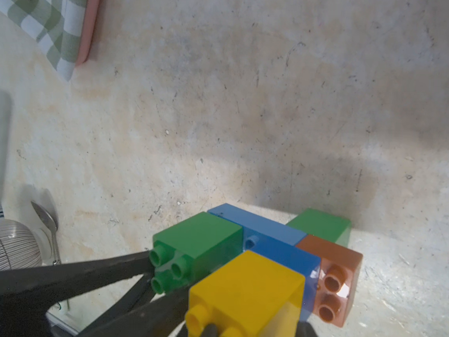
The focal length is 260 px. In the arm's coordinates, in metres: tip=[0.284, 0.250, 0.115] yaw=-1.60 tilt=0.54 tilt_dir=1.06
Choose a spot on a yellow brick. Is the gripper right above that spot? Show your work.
Yellow brick: pixel (247, 291)
Where the gripper would land: (263, 328)
Gap right in the image ≈ -0.006 m
Gap up in the image ≈ 0.013 m
Image right, in the arm's axes = (cos(yaw), sin(yaw)) = (cos(-1.60), sin(-1.60)) = (-0.029, -1.000)
Image up, in the arm's axes = (-sin(yaw), cos(yaw)) = (1.000, -0.029)
Move = gap right · image right + gap up · image up = -0.006 · (-0.029, -1.000) + 0.013 · (1.000, -0.029) = (0.013, 0.006) m
Goal = tip + move = (0.284, 0.250) + (0.013, 0.006) = (0.297, 0.256) m
Distance to move = √(0.013² + 0.006²) = 0.014 m
Lined up (within 0.02 m)? 0.014 < 0.02, so yes
